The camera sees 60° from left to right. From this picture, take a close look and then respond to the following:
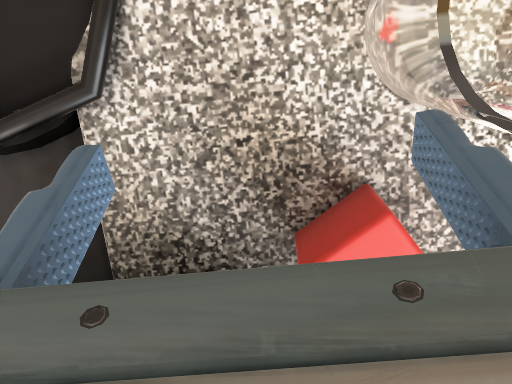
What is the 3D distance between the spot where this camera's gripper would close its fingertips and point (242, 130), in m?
0.064

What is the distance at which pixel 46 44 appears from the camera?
0.700ft

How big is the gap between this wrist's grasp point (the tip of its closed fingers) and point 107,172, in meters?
0.056

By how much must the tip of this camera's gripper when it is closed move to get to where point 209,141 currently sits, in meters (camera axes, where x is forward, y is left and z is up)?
(0.063, 0.024, 0.011)

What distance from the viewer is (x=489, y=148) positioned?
12.7cm

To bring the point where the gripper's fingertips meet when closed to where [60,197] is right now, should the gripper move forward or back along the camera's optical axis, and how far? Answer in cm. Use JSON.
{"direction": "back", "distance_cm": 3.1}

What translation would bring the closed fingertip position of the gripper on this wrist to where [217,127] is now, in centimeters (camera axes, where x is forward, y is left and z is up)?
(6.1, 2.0, 1.8)

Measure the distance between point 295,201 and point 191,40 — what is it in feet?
0.311

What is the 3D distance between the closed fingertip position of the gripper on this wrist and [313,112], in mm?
68

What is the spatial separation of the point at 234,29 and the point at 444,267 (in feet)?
0.554

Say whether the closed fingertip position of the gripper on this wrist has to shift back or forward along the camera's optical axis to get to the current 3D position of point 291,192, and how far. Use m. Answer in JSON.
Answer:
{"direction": "forward", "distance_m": 0.069}

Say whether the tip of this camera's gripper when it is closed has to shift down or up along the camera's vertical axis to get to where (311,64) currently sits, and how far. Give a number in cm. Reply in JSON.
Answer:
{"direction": "up", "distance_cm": 4.7}

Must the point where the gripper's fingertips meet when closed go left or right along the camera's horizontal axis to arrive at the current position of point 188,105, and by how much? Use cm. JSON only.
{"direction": "left", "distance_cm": 3.4}

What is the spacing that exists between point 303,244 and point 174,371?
0.156m

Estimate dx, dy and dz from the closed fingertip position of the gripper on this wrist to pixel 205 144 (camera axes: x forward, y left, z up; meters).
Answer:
(0.064, 0.026, 0.010)

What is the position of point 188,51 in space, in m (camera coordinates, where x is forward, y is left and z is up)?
(0.214, 0.032, 0.067)

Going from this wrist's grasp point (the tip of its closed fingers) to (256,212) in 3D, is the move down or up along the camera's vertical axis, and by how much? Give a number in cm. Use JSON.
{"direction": "down", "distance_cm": 2.5}

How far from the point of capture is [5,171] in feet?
0.818

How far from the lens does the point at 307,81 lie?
21.7cm

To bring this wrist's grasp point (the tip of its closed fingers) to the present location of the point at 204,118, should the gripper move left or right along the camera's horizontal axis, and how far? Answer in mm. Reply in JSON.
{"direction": "left", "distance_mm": 26}
